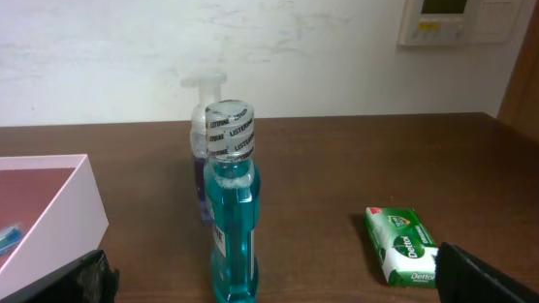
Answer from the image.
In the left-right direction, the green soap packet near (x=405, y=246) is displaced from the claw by 13 cm right.
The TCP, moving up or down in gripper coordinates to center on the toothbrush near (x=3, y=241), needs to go 14 cm down.
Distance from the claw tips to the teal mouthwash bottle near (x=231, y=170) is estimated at 11 cm.
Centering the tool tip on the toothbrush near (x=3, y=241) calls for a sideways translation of 26 cm left.
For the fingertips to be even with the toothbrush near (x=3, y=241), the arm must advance 18 cm.
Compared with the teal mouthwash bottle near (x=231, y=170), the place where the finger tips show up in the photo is lower.
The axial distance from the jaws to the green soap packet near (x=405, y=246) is 16 cm.
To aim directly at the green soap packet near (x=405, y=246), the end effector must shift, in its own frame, down.
